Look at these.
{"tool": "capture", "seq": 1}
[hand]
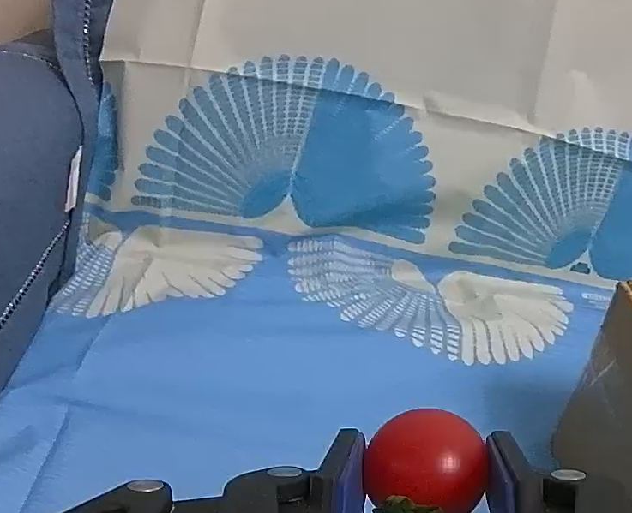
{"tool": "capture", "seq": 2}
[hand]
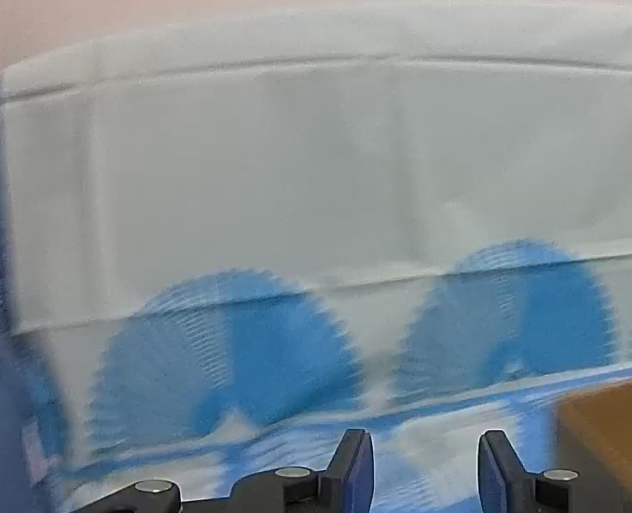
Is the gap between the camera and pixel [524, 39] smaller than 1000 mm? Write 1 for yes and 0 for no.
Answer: 1
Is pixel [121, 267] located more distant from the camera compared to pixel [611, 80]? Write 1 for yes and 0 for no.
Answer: 0
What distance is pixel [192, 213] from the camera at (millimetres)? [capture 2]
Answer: 596 mm
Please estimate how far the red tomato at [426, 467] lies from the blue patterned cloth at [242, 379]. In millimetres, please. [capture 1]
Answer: 314 mm
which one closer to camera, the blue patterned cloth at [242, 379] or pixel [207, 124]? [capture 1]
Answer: The blue patterned cloth at [242, 379]
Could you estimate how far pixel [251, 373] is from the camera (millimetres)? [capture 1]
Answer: 443 mm
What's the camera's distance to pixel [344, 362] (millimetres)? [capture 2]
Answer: 619 mm
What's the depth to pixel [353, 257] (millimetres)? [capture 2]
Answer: 624 mm
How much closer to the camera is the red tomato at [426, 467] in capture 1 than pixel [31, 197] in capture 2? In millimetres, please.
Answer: 442 mm
